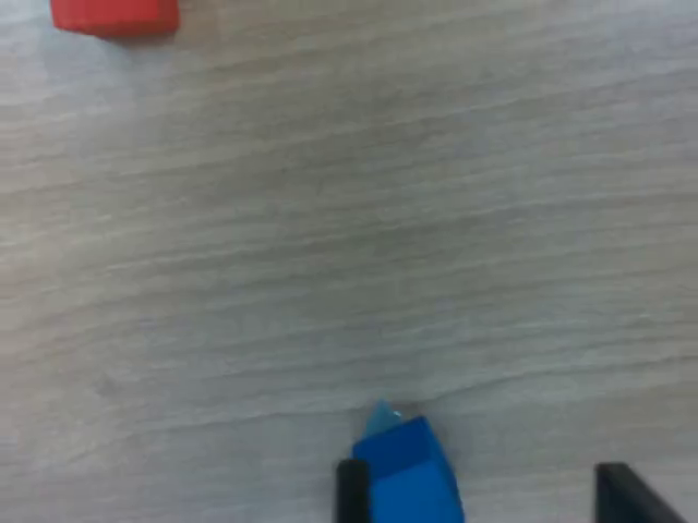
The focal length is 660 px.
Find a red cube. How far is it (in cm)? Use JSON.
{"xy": [107, 19], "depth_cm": 15.8}
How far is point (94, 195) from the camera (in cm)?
19.6
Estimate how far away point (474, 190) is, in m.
0.194
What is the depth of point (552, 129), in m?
0.189
